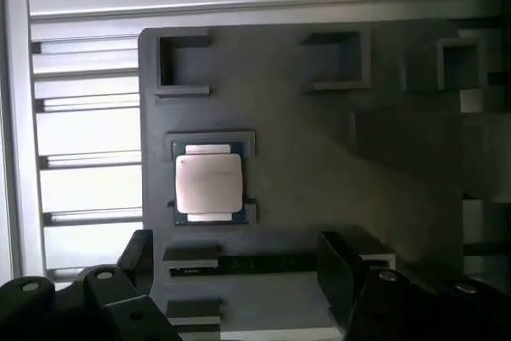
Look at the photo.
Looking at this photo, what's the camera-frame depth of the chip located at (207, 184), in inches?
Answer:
9.4 inches
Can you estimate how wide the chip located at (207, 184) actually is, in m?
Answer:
0.041 meters
